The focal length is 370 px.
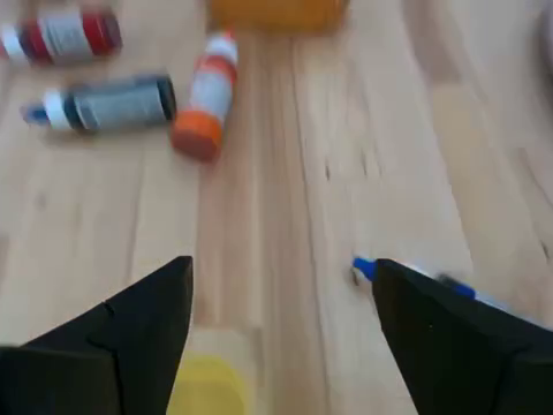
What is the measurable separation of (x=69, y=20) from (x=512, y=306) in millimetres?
391

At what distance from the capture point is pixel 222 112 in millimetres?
269

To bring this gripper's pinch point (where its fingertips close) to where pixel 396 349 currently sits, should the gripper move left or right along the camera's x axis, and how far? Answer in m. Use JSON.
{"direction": "right", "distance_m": 0.027}

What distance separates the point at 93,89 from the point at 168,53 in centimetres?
8.7

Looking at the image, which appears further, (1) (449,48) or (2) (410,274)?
(1) (449,48)

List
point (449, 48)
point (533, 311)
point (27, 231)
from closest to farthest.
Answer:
point (533, 311), point (27, 231), point (449, 48)

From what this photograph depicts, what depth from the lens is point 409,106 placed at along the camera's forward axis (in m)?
0.29

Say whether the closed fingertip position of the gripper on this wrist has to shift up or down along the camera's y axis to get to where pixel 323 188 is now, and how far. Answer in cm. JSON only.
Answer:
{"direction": "up", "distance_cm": 3.2}

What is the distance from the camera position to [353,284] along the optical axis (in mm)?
237

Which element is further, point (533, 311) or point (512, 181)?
point (512, 181)

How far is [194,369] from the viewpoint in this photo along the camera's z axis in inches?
8.56

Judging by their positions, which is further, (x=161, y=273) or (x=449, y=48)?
(x=449, y=48)

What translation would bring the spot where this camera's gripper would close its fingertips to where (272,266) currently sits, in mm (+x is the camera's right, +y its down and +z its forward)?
(-5, 19, 134)

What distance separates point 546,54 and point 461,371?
323mm

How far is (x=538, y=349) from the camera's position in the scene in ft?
0.20

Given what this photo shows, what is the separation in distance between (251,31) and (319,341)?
10.60 inches

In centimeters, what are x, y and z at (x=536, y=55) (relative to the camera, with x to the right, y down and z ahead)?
(20.4, -11.9, 30.9)

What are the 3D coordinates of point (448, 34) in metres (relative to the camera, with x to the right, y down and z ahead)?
(0.144, -0.146, 0.325)

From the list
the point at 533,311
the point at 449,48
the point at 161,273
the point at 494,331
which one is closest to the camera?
the point at 494,331

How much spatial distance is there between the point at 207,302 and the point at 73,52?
10.01 inches

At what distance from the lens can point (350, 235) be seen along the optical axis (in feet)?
0.82

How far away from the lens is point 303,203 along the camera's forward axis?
0.26m

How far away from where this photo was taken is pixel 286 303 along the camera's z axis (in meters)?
0.23

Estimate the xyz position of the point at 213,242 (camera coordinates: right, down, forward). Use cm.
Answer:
(-4.3, 2.4, 25.2)

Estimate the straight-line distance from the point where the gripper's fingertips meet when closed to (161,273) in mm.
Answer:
36

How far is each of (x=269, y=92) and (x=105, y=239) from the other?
170 mm

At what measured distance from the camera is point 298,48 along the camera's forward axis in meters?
0.33
